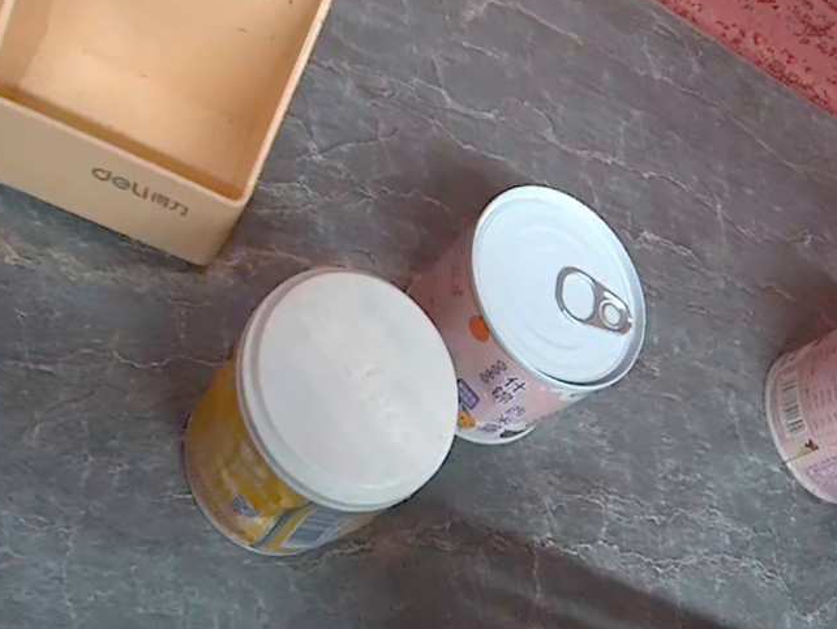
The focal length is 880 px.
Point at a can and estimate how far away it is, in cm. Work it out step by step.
Location: (533, 292)
Edges: (474, 223), (575, 401)
Span in the image = √((575 − 474)² + (401 − 223)²) = 205 px
True span ≈ 6.8 cm
Distance = focal length × true span / span in the image = 880 × 6.8 / 205 = 29.2 cm
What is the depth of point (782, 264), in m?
0.486
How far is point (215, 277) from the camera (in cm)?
32.2
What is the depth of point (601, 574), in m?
0.352
